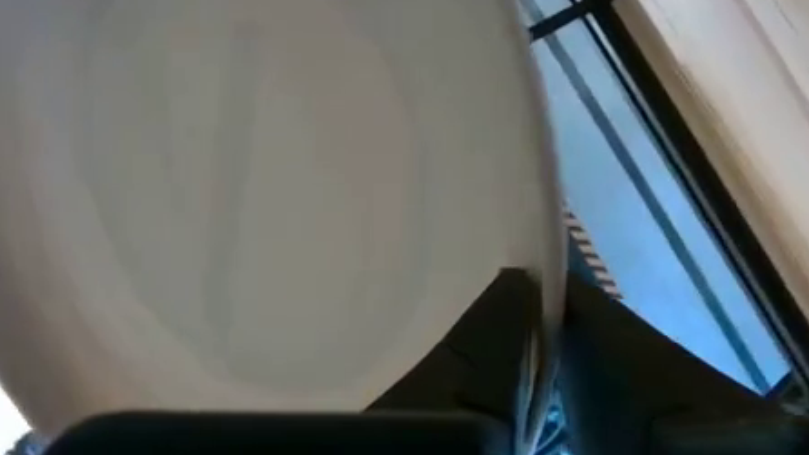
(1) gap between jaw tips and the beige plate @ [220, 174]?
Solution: Something like 9.2 cm.
